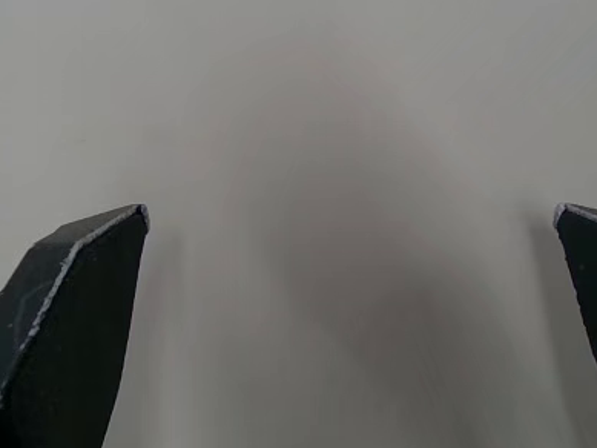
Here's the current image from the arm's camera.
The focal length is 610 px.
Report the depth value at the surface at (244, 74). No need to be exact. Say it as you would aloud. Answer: thirteen centimetres
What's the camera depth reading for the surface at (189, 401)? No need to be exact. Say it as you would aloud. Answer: ten centimetres
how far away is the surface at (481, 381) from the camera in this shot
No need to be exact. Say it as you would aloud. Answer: ten centimetres
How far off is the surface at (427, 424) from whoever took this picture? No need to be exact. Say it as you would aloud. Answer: ten centimetres
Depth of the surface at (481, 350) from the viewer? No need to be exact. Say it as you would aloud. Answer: ten centimetres
